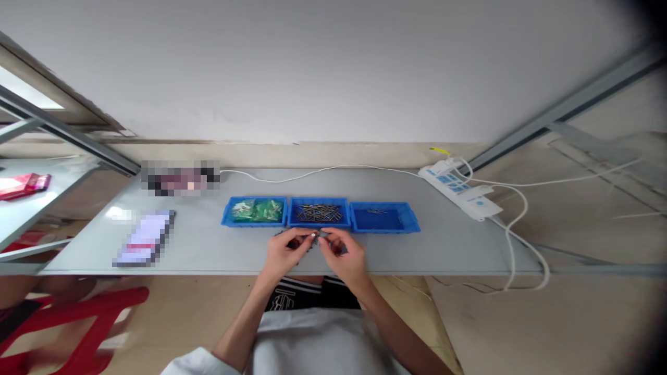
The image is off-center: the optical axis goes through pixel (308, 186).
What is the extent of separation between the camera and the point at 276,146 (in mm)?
468

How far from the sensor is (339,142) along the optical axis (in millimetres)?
457

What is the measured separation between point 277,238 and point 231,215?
0.164 metres

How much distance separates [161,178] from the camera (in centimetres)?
42.5

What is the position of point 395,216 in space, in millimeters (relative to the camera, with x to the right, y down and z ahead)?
(232, 106, 436)

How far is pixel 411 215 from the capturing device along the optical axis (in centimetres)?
39.2

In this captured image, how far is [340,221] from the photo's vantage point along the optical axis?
419mm

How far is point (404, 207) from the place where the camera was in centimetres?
41.0

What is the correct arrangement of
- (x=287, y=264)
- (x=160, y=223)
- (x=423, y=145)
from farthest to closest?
(x=423, y=145) → (x=160, y=223) → (x=287, y=264)

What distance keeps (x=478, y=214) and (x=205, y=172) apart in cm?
78.6

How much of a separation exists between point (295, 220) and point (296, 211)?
1.28 inches

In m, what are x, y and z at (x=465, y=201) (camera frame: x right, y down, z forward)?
(0.434, 0.054, 0.451)

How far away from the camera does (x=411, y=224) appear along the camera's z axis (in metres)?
0.382

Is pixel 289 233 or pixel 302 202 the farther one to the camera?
pixel 302 202

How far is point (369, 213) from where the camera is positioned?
44.2 centimetres

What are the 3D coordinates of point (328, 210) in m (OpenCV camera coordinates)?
(0.054, 0.083, 0.437)

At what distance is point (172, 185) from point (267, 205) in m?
0.272

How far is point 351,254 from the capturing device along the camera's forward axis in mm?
295

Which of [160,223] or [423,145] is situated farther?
[423,145]

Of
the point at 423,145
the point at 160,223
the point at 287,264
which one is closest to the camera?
the point at 287,264

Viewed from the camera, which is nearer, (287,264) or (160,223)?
(287,264)

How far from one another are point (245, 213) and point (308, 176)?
0.244m

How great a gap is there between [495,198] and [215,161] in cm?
95.3
